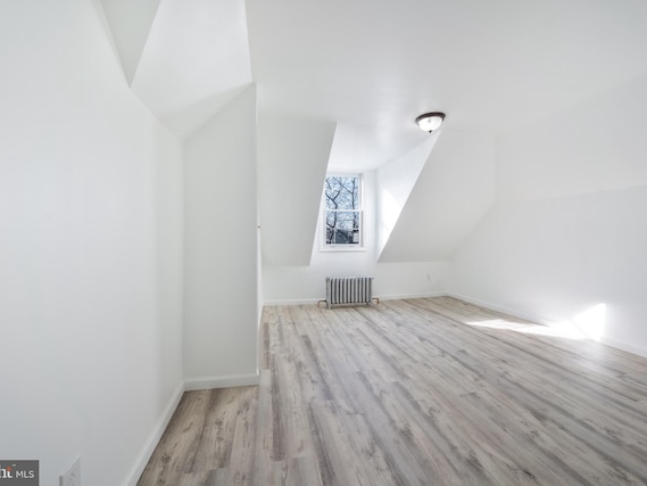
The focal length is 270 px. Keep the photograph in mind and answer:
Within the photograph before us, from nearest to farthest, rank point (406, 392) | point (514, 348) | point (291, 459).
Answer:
point (291, 459)
point (406, 392)
point (514, 348)

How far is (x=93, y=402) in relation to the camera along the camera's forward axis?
40.7 inches

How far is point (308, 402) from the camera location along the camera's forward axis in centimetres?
203

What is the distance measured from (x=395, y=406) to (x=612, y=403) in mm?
1604

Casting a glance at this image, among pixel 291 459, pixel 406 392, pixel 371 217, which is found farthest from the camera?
pixel 371 217

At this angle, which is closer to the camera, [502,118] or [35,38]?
[35,38]

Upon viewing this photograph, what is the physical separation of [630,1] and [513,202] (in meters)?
2.88

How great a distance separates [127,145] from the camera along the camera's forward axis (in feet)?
4.28

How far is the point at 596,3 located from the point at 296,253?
391cm

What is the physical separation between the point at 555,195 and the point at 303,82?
342cm

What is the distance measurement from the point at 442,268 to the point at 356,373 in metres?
3.83

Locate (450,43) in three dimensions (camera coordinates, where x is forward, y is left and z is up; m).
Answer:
(1.83, -0.85, 1.33)

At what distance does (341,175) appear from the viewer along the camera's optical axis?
5159 mm

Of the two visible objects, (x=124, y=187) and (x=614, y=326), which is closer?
(x=124, y=187)

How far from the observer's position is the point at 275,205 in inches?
149

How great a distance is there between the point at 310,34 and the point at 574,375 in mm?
3455

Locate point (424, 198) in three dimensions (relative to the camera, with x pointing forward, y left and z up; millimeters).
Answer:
(4149, -1530, 672)

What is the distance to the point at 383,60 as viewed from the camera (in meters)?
2.02

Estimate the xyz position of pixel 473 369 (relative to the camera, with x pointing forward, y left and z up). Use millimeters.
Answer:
(2519, -1378, -1159)

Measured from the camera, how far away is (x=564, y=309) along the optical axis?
3.48 m

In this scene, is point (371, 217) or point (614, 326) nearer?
point (614, 326)

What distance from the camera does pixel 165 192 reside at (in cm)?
176

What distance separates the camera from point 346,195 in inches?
205
